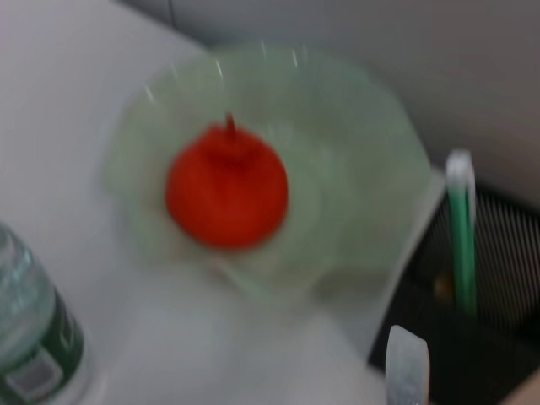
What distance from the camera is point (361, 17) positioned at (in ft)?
1.320

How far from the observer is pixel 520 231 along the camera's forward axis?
275mm

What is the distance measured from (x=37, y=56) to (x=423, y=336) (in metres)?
0.424

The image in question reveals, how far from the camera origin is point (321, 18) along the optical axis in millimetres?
424

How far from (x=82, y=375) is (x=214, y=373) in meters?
0.077

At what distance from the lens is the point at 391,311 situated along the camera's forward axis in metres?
0.269

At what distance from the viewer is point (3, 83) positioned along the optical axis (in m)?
0.463

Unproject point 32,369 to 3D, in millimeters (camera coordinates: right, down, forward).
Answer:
(-118, 80, 250)

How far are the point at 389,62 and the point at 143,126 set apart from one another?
20.1 centimetres

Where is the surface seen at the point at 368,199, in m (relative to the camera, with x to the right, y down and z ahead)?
(0.068, -0.003, 0.375)

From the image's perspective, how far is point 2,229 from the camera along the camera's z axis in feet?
0.736

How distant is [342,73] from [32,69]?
0.285 metres

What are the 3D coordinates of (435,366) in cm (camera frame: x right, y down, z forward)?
(8.6, 8.8, 27.8)

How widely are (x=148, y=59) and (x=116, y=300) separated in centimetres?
24.6

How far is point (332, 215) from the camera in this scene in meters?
0.384

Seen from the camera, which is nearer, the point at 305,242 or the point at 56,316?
the point at 56,316

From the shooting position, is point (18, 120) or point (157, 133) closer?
point (157, 133)

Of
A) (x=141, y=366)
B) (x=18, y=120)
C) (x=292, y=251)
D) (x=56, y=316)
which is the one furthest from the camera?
(x=18, y=120)

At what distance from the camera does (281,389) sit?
1.021 ft

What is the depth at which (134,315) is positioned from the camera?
0.337m

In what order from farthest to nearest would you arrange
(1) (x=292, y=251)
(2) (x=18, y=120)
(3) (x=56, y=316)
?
1. (2) (x=18, y=120)
2. (1) (x=292, y=251)
3. (3) (x=56, y=316)

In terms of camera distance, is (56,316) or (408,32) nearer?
(56,316)

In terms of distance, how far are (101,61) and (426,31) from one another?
29.2cm
